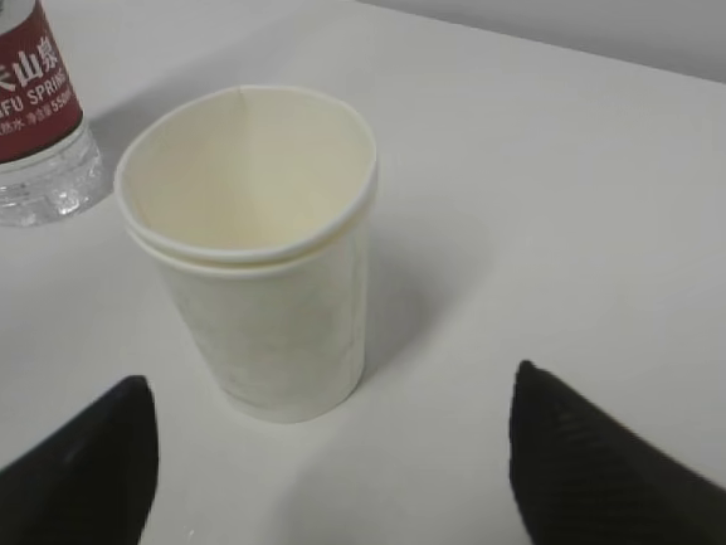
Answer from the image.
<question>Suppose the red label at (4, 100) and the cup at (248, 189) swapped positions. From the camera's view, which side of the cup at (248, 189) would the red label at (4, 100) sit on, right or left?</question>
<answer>right</answer>
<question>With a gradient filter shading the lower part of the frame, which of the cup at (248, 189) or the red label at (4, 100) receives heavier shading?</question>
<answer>the cup</answer>
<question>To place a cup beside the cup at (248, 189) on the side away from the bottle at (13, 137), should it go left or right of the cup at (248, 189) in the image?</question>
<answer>right</answer>
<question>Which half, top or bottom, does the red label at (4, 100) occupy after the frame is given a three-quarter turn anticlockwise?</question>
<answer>top</answer>
